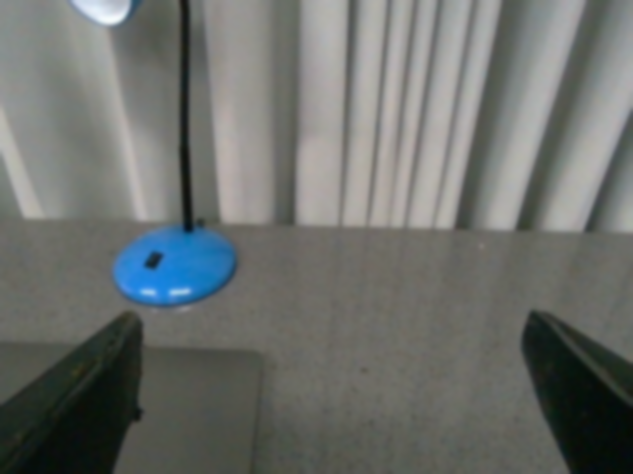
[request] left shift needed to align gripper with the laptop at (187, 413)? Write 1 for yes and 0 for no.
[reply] 1
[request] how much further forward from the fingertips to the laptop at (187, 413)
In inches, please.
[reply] 6.5
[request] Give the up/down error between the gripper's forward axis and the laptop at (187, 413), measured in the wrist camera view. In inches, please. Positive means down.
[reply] 9.7
